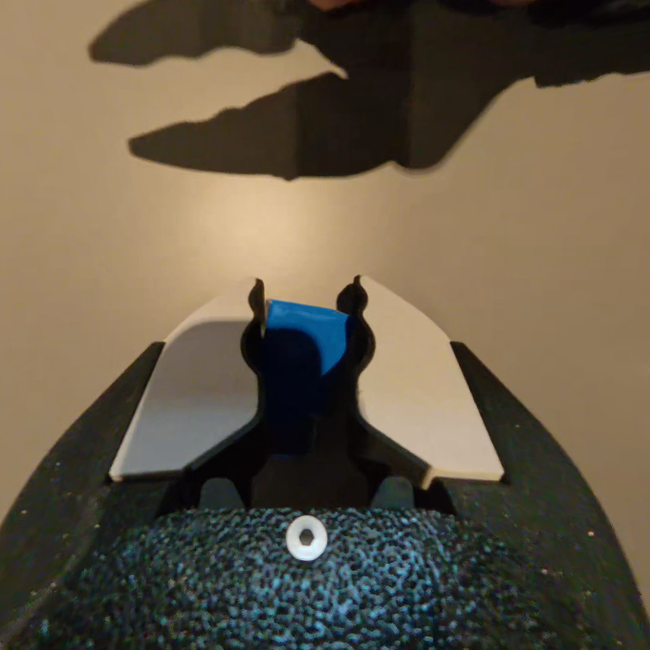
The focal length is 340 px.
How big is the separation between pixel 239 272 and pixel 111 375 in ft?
0.22

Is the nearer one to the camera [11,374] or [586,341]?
[11,374]

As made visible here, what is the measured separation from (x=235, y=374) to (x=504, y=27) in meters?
0.20

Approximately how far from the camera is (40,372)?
13.0 cm

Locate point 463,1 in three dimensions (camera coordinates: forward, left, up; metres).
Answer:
(0.152, -0.063, 0.150)

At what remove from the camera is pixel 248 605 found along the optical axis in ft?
0.15

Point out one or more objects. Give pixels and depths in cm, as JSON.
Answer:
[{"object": "table", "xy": [40, 214], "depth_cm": 12.6}, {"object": "blue block", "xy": [306, 329], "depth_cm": 11.8}]

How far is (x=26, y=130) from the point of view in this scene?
4.81 inches

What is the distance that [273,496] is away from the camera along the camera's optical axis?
0.503ft

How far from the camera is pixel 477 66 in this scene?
0.512ft

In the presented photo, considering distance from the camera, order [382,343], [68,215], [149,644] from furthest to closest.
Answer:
[68,215]
[382,343]
[149,644]

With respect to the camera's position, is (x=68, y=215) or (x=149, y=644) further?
(x=68, y=215)

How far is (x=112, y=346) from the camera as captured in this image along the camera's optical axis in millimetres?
135

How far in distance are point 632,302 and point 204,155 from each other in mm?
223

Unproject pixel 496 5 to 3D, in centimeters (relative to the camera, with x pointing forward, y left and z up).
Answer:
(15.5, -8.0, 15.0)

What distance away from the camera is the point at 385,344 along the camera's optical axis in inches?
3.75

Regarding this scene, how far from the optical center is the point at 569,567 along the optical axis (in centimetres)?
5.4

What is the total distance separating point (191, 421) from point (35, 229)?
0.386 ft
